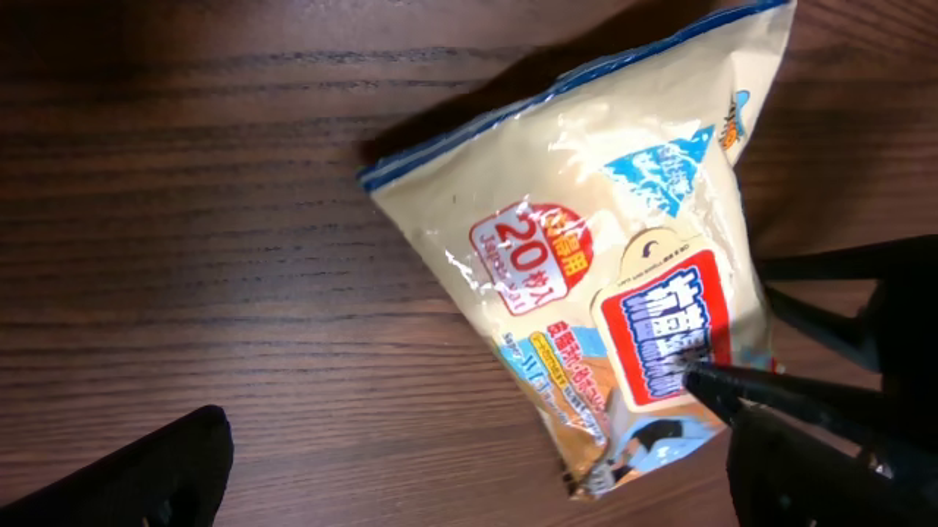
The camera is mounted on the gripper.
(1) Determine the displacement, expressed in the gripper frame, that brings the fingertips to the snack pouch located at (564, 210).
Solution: Move 2.9 centimeters right, 2.5 centimeters up and 6.2 centimeters forward.
